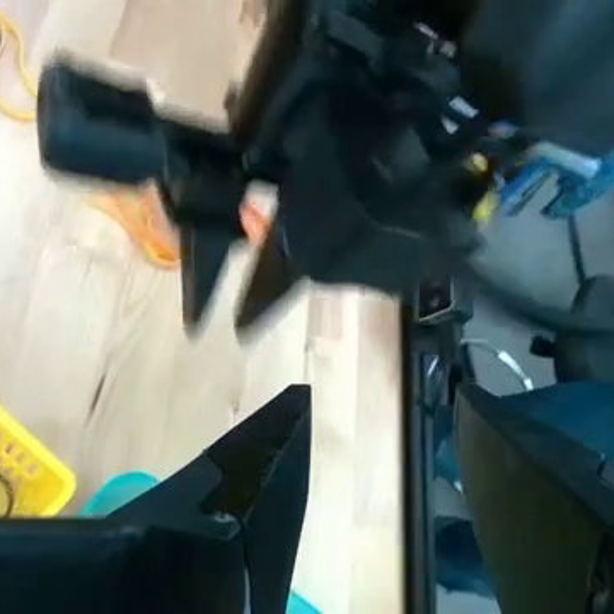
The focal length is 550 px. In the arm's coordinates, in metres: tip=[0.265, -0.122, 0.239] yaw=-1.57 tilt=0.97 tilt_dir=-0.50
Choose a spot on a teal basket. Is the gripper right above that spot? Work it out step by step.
Teal basket: at (118, 488)
Going straight down, the gripper lands at: (74, 521)
Error right in the picture ≈ 0.005 m
Error up in the picture ≈ 0.010 m
Picture right, in the arm's axes = (cos(yaw), sin(yaw)) = (cos(-1.57), sin(-1.57)) = (0.001, -1.000)
Picture up, in the arm's axes = (-sin(yaw), cos(yaw)) = (1.000, 0.001)
Move = error right · picture right + error up · picture up = 0.005 · (0.001, -1.000) + 0.010 · (1.000, 0.001) = (0.010, -0.005) m
Target = tip + move = (0.265, -0.122) + (0.010, -0.005) = (0.275, -0.127) m
Distance to move = √(0.010² + (-0.005)²) = 0.011 m
Lined up (within 0.02 m)? 0.011 < 0.02, so yes
